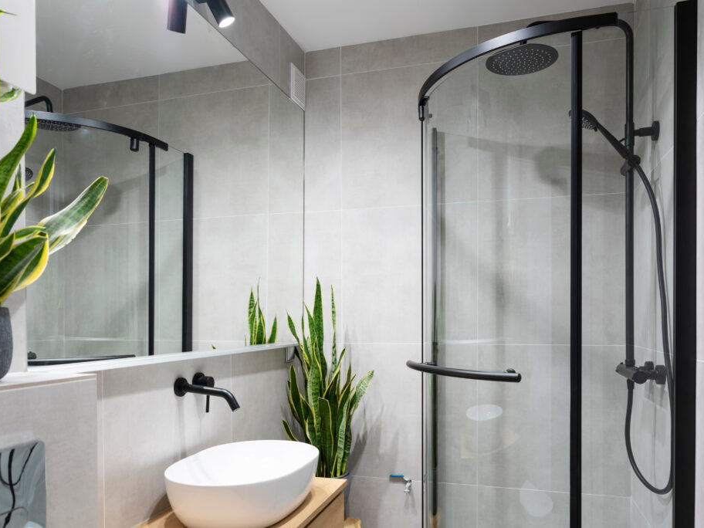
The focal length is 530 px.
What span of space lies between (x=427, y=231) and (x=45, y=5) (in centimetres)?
123

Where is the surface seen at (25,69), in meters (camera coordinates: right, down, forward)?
(-0.66, -0.39, 1.09)

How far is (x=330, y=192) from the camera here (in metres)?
2.60

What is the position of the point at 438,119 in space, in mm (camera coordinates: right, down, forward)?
(283, -475, 1727)

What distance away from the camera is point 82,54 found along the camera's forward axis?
137 cm

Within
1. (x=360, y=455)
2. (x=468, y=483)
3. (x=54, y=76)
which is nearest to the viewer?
(x=54, y=76)

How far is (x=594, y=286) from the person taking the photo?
4.45 feet

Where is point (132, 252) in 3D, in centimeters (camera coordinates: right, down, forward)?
(-60, -3, 148)

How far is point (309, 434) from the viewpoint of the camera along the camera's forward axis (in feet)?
7.45

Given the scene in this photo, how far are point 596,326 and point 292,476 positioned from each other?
0.90 metres

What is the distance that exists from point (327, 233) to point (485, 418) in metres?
1.32

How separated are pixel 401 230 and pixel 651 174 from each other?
1.23m

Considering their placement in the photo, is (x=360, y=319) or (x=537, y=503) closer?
(x=537, y=503)

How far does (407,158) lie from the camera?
8.12 feet

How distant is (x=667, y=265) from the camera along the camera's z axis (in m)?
1.35

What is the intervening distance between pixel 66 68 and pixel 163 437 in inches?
40.5

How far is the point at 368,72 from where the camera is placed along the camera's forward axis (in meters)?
2.57

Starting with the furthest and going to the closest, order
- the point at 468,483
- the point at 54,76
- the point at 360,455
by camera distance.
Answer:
the point at 360,455 > the point at 468,483 > the point at 54,76

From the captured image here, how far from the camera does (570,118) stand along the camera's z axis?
4.52ft

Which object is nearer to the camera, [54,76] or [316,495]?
[54,76]

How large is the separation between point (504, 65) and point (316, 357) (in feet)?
4.54

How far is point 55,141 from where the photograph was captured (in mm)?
1256

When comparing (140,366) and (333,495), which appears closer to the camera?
(140,366)
